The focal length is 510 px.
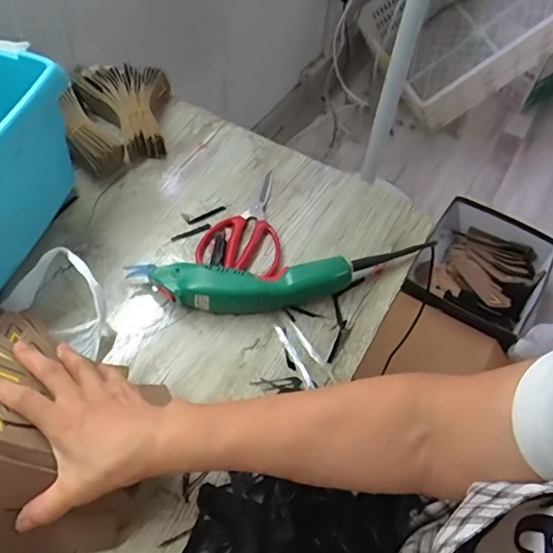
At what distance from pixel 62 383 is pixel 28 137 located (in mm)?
262

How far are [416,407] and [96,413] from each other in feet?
0.815

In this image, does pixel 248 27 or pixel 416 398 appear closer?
pixel 416 398

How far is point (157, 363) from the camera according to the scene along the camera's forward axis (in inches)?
21.00

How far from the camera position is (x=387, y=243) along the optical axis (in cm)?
66.8

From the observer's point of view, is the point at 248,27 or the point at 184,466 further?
the point at 248,27

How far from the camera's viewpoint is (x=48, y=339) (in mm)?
494

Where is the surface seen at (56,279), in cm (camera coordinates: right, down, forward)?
(-25.7, 0.4, 59.5)

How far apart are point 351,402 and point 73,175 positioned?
1.563ft

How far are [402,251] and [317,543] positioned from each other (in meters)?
0.338

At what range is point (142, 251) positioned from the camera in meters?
0.629

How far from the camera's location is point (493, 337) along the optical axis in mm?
1098

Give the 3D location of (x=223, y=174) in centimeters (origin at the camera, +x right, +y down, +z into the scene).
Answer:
(-7.3, -14.1, 70.5)

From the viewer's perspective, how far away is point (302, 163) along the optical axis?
728 millimetres

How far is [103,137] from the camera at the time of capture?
0.667 m

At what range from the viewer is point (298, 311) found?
0.583 m

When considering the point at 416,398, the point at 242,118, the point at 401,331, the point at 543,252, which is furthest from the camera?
the point at 242,118

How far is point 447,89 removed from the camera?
4.862 ft

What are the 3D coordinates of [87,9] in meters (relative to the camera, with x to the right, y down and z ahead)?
(-0.422, -0.595, 1.139)

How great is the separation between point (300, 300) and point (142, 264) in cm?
19.0

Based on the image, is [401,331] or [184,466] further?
[401,331]

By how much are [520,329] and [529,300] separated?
0.228ft

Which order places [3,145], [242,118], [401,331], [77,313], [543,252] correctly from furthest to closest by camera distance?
[242,118], [543,252], [401,331], [77,313], [3,145]
